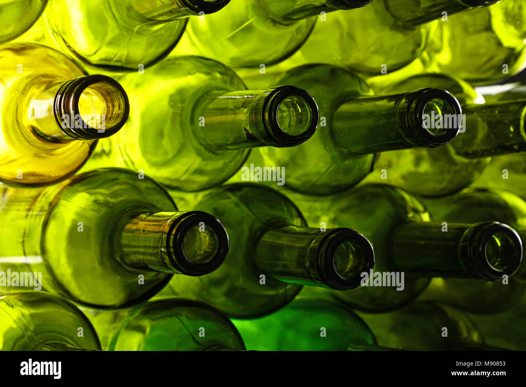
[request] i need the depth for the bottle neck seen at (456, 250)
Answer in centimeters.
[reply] 46.9 cm
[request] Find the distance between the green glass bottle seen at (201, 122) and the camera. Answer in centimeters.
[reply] 46.4 cm
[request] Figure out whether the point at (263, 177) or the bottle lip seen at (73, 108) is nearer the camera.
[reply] The bottle lip seen at (73, 108)
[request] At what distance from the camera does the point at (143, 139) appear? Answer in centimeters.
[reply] 45.6 cm
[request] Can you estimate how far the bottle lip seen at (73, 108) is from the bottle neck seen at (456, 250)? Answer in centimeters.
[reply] 21.3 cm
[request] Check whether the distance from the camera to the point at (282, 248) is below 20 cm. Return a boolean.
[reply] False
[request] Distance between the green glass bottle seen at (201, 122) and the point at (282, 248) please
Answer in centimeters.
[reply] 7.8 cm
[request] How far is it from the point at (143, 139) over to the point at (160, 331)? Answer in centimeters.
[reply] 9.8 cm
